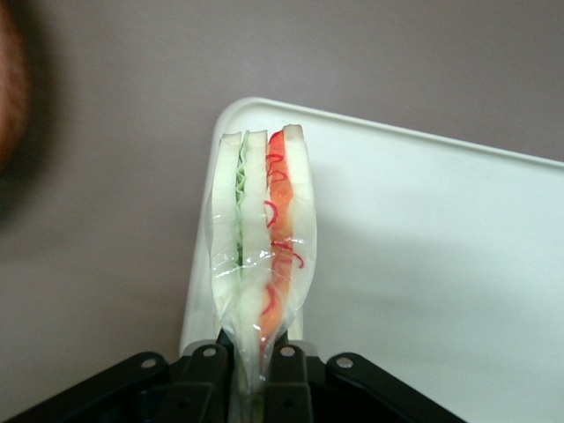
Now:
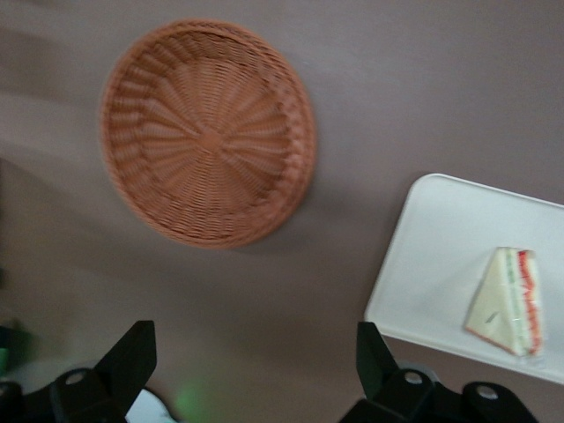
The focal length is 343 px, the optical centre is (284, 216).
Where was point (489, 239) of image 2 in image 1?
[360, 211]
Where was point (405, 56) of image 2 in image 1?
out of view
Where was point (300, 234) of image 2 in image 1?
[62, 225]
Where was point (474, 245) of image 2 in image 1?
[338, 224]
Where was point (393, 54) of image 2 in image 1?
out of view
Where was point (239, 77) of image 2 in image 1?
out of view
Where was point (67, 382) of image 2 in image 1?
on the gripper
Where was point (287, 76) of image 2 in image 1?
out of view
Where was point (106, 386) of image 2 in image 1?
on the gripper
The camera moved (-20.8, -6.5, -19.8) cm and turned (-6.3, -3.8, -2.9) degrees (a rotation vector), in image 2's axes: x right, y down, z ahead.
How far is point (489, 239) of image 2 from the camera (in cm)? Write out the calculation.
Same point in image 1: (360, 211)
Lens distortion: small
Without the rotation = (360, 211) rotated by (6.3, 3.8, 2.9) degrees = (386, 177)
Parallax in x = 386 - 489 = -103 px
Pixels from centre = 386 - 284 = 102 px
Depth = (focal length * move right - pixels from centre * move ahead) / parallax = (343 * (-20.8) - 102 * (-19.8)) / (-103) = (-7134.4 - (-2019.6)) / (-103) = -5114.8 / (-103) = 49.7 cm
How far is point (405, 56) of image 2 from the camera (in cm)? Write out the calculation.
Same point in image 1: out of view, so can't triangulate
Depth by eye: about 43.7 cm
